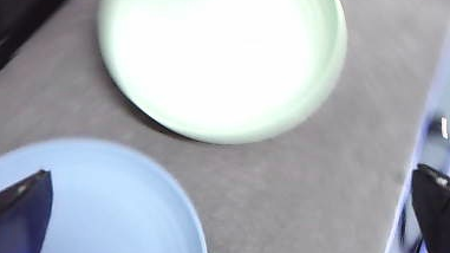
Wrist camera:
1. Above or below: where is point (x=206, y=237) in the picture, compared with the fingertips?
Below.
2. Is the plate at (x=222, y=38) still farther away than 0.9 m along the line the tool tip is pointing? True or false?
False.
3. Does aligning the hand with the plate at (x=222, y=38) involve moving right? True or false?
False.
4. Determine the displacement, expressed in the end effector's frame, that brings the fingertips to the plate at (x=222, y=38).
Left by 0.010 m, down by 0.070 m, forward by 0.370 m.
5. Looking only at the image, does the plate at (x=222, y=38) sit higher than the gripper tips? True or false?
True.
